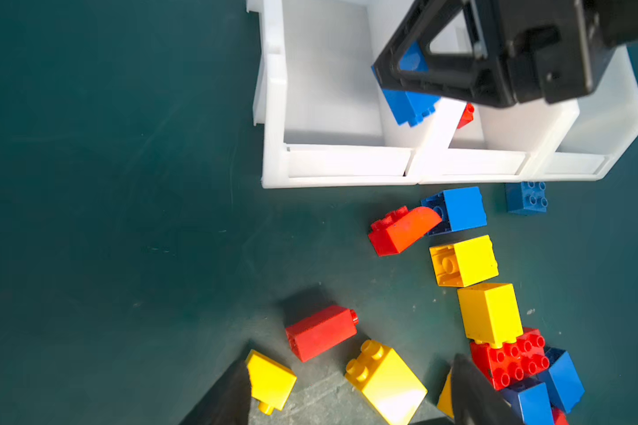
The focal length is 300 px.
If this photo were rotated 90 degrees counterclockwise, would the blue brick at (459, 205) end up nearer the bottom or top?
Top.
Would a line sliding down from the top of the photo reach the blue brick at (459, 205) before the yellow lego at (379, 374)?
Yes.
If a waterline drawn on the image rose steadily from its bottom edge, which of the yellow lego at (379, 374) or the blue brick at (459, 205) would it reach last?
The blue brick.
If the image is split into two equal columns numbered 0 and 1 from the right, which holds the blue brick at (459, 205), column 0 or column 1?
Column 0.
